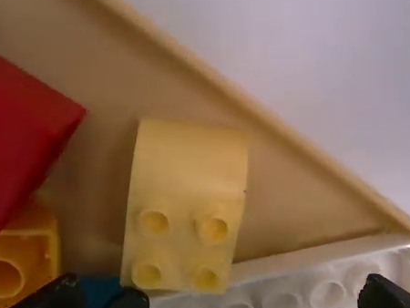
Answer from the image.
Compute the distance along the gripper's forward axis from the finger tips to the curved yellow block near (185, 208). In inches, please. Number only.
0.5
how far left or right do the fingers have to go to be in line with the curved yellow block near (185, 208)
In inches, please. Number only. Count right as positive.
-0.4
